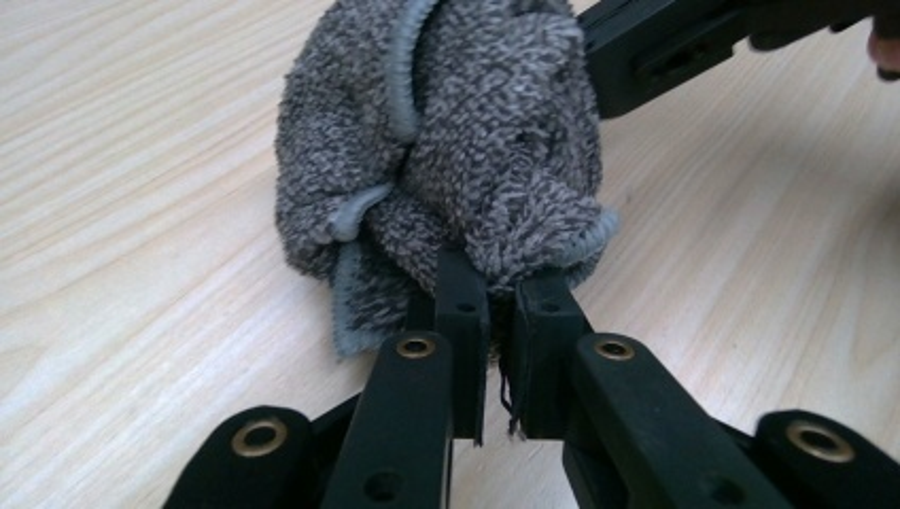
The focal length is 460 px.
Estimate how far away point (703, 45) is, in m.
0.112
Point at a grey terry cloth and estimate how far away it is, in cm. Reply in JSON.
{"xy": [446, 160], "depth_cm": 9.1}
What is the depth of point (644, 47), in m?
0.113
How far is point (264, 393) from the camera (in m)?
0.124
